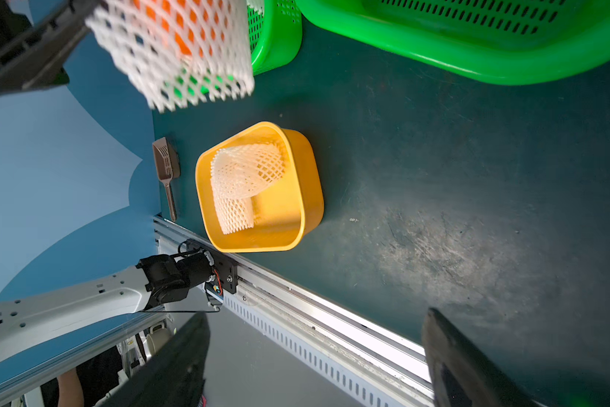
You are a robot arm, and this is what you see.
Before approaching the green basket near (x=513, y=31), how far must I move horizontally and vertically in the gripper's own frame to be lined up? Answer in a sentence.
Aligning the claw with the green basket near (x=513, y=31) in the end effector's frame takes 17.5 cm right and 10.4 cm up.

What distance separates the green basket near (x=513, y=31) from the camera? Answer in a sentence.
The distance between the camera and the green basket near (x=513, y=31) comes out to 21.6 cm.

